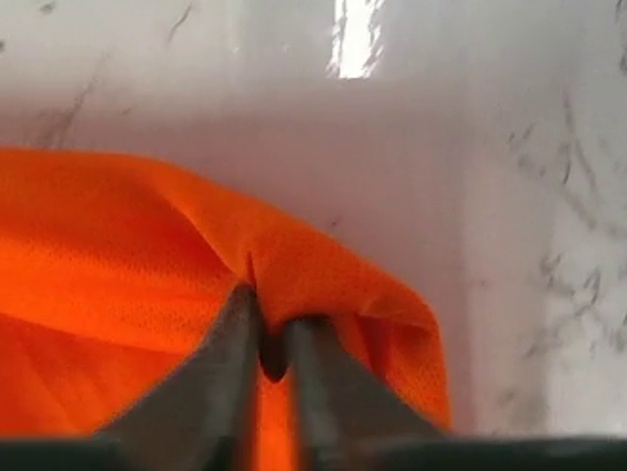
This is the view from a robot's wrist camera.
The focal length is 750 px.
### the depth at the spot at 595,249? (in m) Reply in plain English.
The camera is 0.165 metres from the spot at 595,249.

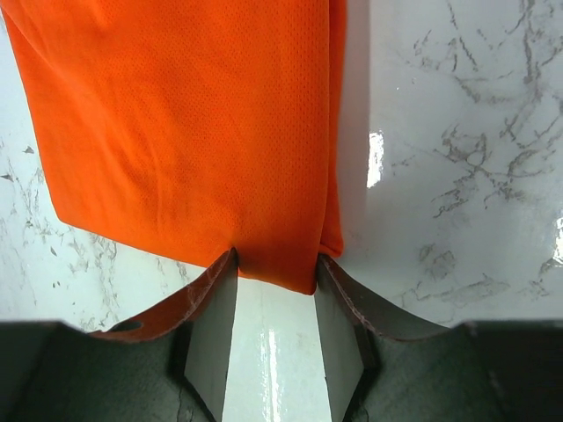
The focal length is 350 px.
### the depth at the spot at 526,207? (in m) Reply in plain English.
The camera is 0.106 metres from the spot at 526,207.

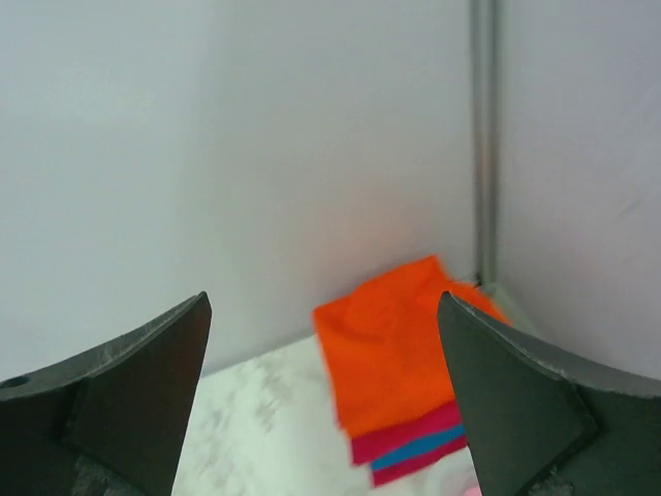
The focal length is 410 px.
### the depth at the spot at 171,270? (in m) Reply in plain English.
The camera is 0.557 metres from the spot at 171,270.

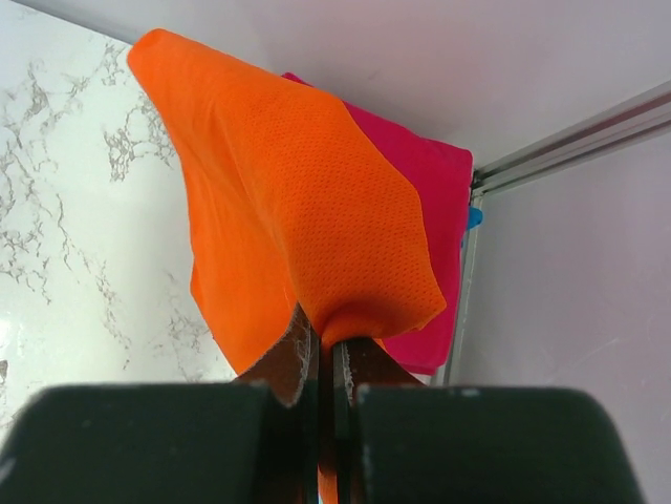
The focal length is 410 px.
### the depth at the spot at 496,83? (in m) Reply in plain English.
The camera is 0.375 metres from the spot at 496,83.

